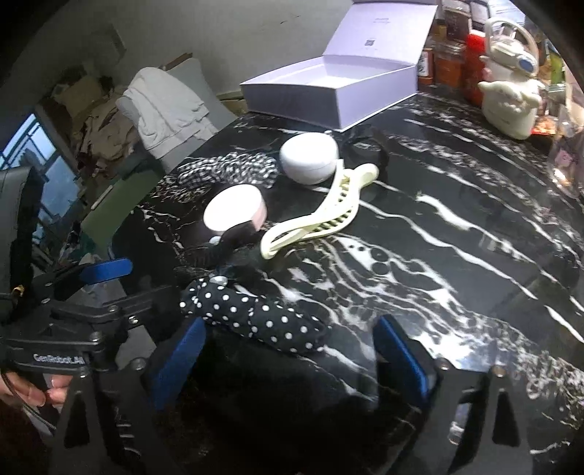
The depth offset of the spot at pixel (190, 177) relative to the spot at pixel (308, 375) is 6.9 cm.
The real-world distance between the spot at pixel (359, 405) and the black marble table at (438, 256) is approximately 10.9 cm.
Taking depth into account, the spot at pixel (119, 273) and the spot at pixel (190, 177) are 11.9 cm apart.
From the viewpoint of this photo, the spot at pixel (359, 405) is 9.7 cm away.
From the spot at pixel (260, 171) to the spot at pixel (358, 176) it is 8.5 cm.
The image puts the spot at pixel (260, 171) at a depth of 19.1 cm.
